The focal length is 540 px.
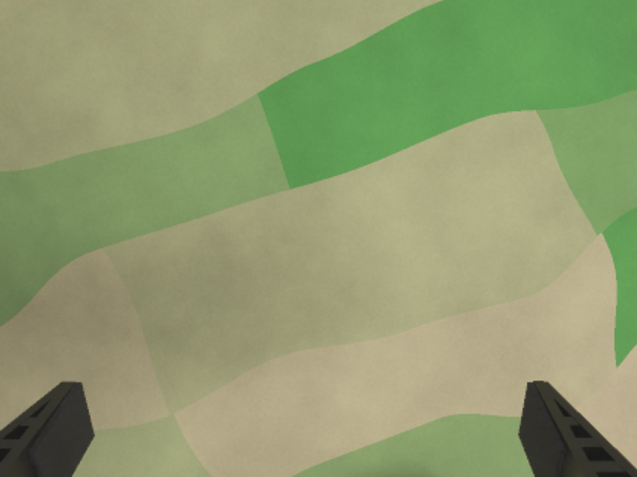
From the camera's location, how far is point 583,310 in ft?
0.733

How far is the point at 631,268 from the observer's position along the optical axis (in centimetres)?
22.1

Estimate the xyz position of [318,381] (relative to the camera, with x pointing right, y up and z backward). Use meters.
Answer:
(0.000, -0.059, -0.226)

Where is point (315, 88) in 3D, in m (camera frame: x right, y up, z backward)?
(-0.001, 0.059, -0.210)

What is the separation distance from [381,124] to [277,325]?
9.2cm

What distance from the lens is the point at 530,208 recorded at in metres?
0.217

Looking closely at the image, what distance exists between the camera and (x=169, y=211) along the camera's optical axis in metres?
0.216

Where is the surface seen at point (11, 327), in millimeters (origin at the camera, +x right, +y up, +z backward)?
(-121, -35, -221)

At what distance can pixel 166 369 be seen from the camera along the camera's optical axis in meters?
0.224

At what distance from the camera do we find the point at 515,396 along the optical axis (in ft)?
0.747

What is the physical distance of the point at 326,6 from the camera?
20.6 cm

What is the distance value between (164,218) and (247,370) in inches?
2.76

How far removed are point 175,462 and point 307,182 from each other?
12.8 cm

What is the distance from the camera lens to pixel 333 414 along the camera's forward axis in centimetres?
22.8

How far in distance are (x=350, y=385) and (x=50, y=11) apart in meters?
0.186

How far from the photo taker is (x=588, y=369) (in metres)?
0.227
